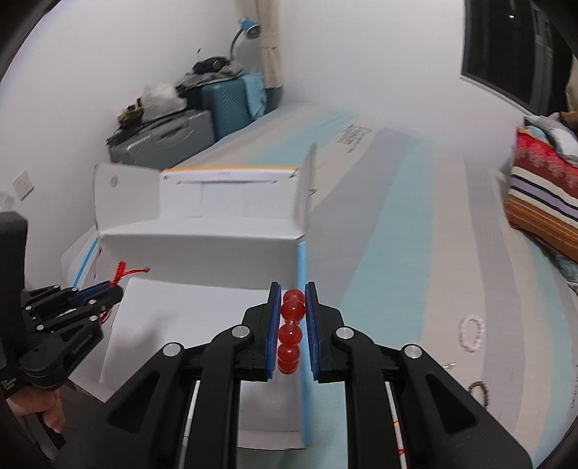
In this image, is point (441, 127) over 44 centimetres away from the camera?
Answer:
yes
quick q: point (434, 317) farther from cam than point (231, 79)?
Answer:
no
How far away from the viewer does point (241, 262) sit, in cm? Reply in plain English.
Answer:
Roughly 30.4 centimetres.
